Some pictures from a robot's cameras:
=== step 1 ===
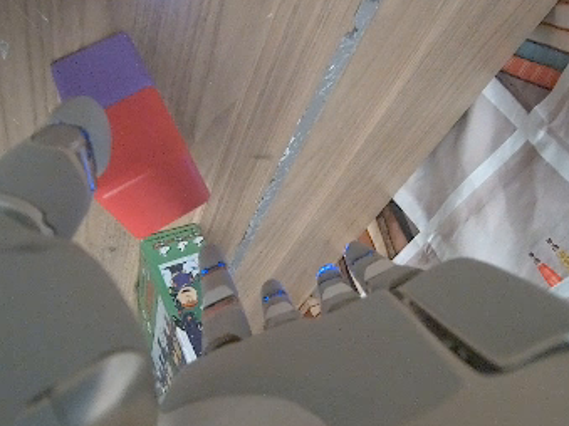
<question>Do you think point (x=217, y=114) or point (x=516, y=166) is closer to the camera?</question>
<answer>Point (x=217, y=114).</answer>
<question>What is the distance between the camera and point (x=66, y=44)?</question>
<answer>0.180 metres.</answer>
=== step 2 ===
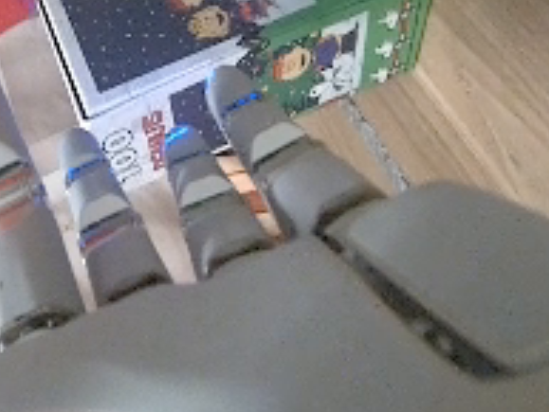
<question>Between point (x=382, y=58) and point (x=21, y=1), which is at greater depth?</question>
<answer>Point (x=382, y=58).</answer>
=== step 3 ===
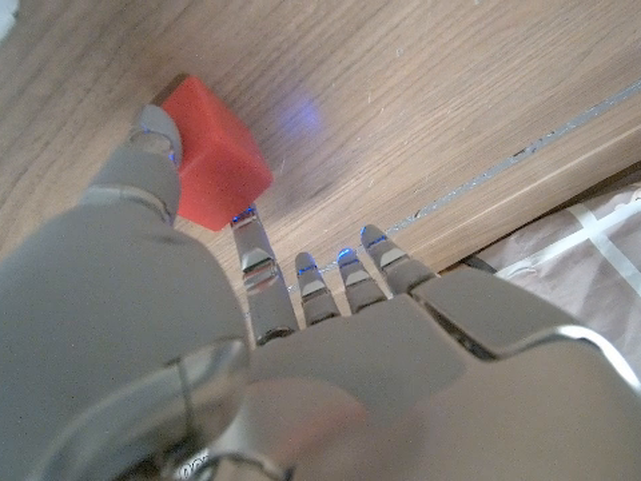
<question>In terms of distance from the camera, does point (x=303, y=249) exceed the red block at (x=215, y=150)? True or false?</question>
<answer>True.</answer>
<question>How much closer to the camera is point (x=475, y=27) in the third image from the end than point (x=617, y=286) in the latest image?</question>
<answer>0.066 metres.</answer>
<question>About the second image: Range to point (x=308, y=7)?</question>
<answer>0.262 metres.</answer>
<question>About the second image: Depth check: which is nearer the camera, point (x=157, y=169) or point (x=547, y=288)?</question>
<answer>Point (x=547, y=288).</answer>
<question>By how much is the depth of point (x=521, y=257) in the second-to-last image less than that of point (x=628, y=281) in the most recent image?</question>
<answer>0.340 metres.</answer>
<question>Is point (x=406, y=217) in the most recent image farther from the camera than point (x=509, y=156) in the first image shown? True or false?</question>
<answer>False.</answer>
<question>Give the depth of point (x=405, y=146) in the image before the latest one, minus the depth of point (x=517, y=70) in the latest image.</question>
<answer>0.141 metres.</answer>
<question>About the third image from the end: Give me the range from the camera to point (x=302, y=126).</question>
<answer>0.326 metres.</answer>
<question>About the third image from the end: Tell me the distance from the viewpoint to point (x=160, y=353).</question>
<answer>0.355 metres.</answer>
